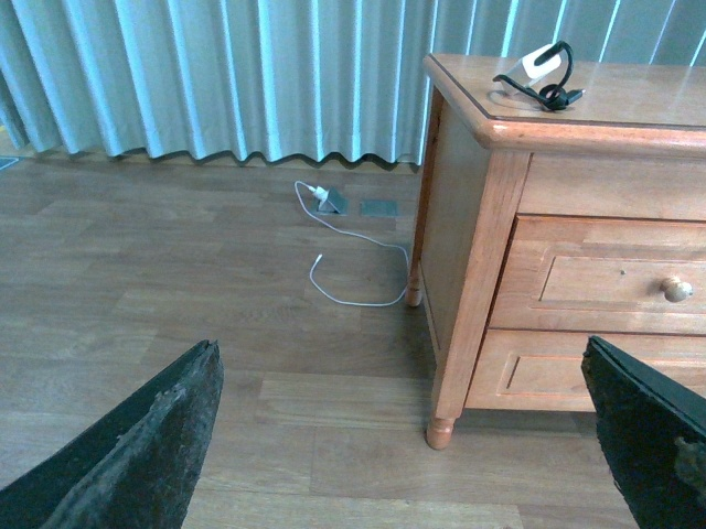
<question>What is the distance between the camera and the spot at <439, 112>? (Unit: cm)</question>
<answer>About 69.5 centimeters</answer>
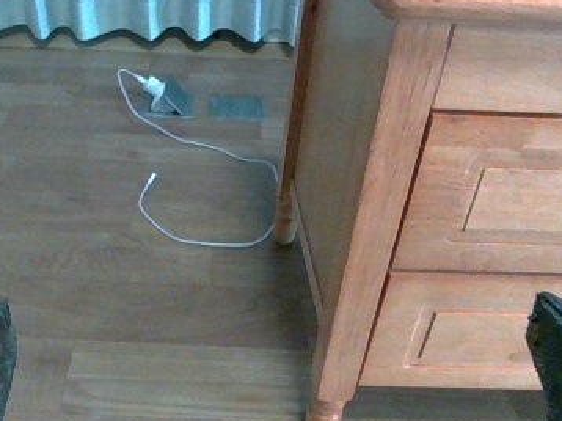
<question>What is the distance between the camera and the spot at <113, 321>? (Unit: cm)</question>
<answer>About 83.3 centimeters</answer>
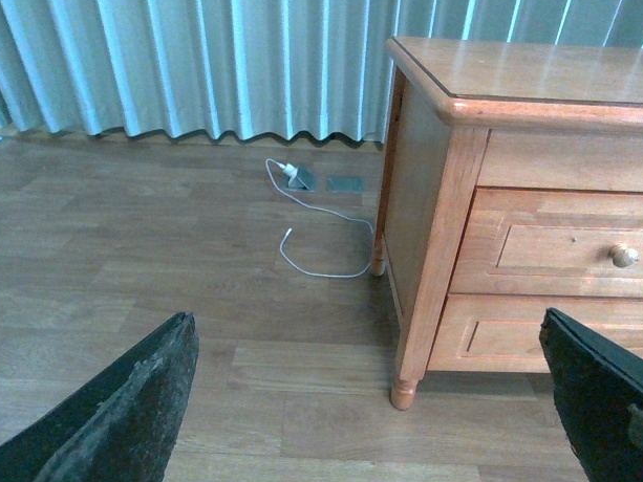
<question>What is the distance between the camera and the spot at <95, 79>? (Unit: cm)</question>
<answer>About 157.3 centimeters</answer>
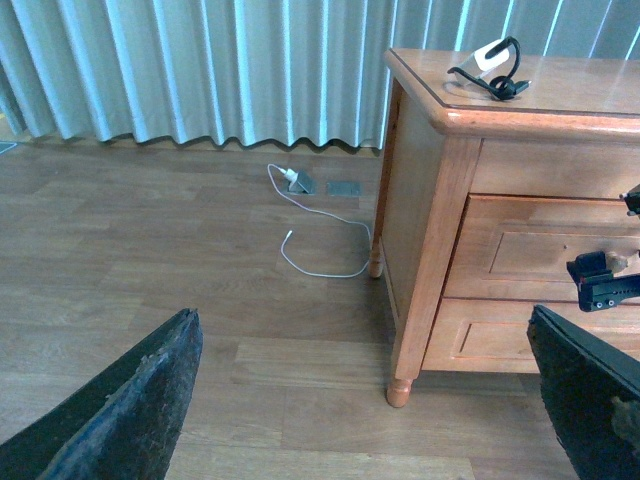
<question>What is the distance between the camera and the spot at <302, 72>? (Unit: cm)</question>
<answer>About 155.6 centimeters</answer>
